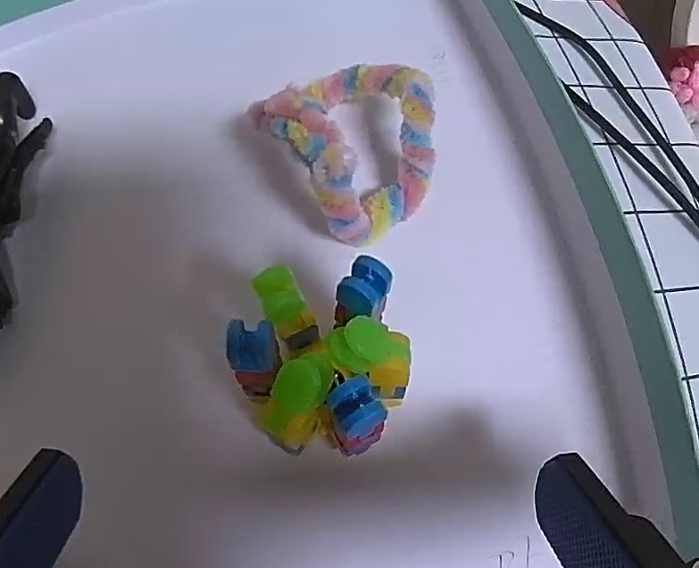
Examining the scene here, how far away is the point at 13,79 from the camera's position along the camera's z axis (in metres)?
0.166

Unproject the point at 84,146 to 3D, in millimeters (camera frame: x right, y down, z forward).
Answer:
(-96, -51, 179)

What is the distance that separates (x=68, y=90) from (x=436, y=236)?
0.156 metres

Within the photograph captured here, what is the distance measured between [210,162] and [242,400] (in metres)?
0.080

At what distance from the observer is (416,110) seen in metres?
0.148

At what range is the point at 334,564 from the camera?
126 millimetres

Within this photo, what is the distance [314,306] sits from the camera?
0.503 ft

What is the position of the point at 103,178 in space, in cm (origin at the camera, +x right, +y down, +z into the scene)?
(-8.4, -3.7, 17.3)

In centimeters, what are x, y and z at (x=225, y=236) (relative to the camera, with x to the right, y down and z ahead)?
(-3.7, -1.5, 16.3)

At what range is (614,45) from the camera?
205 millimetres

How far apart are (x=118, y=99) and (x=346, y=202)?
11.2cm

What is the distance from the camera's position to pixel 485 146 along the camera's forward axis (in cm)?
17.6

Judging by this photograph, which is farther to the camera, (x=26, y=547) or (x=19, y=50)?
(x=19, y=50)

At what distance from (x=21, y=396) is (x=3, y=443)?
0.053ft

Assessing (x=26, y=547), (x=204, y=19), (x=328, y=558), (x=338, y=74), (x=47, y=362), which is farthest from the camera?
(x=204, y=19)

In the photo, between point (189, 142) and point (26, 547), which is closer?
point (26, 547)

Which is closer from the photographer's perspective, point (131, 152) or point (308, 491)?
point (308, 491)

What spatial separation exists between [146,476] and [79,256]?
7.4 cm

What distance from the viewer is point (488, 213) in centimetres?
16.6

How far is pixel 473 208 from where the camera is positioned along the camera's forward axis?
0.546ft

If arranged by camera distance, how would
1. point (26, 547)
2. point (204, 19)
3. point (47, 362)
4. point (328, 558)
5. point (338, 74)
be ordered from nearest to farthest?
1. point (26, 547)
2. point (328, 558)
3. point (47, 362)
4. point (338, 74)
5. point (204, 19)

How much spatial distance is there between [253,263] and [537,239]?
0.283 ft

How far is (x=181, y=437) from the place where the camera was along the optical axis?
13.9 cm
